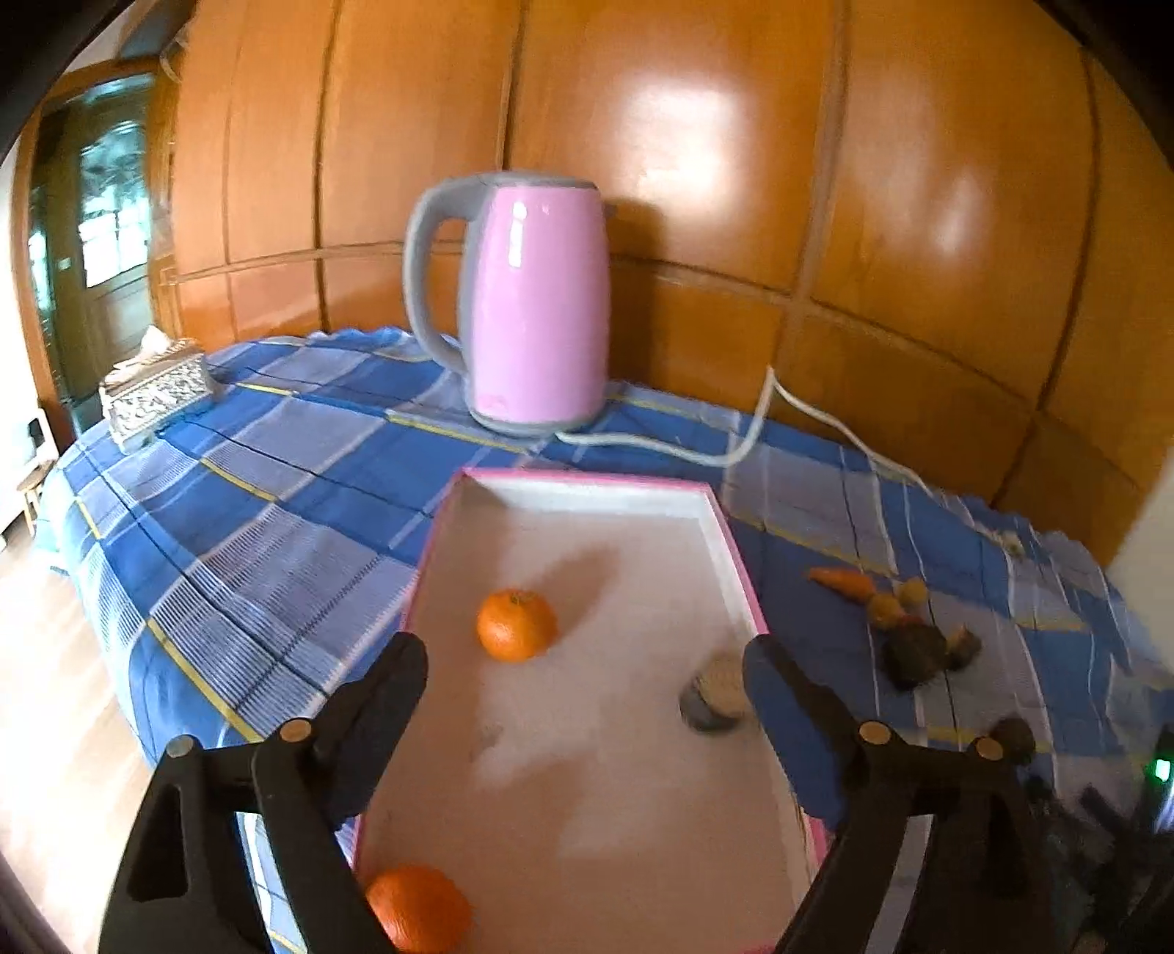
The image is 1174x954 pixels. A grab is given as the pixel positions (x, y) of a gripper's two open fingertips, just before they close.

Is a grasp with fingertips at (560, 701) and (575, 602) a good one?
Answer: No

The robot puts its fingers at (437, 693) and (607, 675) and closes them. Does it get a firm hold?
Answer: No

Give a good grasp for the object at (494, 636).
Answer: [[438, 642], [597, 632]]

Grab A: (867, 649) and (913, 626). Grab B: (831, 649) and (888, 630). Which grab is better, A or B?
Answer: A

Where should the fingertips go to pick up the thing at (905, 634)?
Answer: [[840, 563], [856, 617]]

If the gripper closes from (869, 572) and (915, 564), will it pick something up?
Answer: No

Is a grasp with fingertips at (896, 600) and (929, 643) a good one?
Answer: No

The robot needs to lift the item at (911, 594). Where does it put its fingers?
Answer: [[882, 595], [933, 591]]

